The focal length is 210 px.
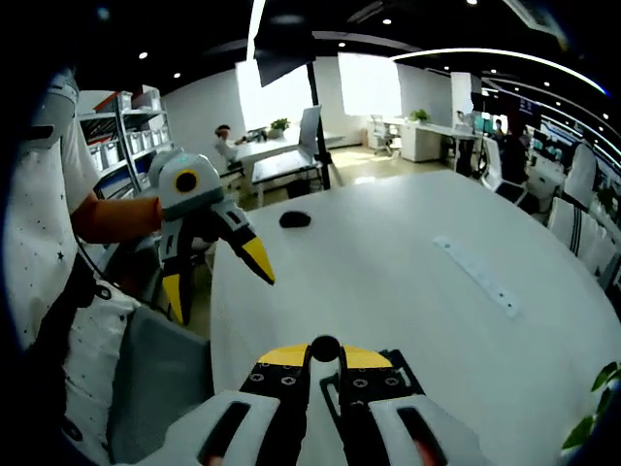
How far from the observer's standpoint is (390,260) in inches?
18.13

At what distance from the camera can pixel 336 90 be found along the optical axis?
11.677 feet

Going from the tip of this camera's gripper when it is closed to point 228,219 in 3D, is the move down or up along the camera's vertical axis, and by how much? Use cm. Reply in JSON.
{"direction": "up", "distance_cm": 9.5}

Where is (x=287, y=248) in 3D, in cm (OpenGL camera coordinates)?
(-8.7, 0.3, -53.9)

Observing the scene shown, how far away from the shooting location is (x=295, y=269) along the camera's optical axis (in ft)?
1.55

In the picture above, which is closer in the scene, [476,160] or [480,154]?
[480,154]

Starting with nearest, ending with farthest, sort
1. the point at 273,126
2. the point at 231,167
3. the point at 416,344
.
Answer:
the point at 416,344 < the point at 273,126 < the point at 231,167

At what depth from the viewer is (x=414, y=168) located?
10.559 ft

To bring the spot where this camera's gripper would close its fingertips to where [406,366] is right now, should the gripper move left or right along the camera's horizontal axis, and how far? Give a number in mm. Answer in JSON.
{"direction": "right", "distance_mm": 130}

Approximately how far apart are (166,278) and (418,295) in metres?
0.41

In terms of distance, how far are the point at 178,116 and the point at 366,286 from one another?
15.341 feet

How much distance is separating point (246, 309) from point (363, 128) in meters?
4.99

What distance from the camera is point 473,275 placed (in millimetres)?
385

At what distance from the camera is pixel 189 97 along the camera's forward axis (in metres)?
2.63

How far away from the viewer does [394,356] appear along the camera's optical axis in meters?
0.28

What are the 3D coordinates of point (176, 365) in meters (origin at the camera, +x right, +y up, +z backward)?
(-0.244, -0.196, -0.243)

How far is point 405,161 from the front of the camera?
11.617 ft

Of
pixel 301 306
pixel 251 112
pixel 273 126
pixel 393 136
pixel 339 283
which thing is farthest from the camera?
pixel 393 136

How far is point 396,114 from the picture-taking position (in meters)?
4.08

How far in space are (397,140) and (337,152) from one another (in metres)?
1.40

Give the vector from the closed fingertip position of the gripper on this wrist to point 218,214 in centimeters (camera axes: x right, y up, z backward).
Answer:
(-12.1, 10.2, -8.9)

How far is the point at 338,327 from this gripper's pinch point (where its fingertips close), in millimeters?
234

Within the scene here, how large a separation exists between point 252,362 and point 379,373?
30.2cm

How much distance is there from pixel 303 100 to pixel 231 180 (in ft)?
7.21

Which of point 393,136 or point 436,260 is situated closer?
point 436,260

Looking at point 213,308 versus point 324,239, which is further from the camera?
point 324,239

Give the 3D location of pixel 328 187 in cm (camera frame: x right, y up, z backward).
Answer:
(3.7, 29.2, -95.3)
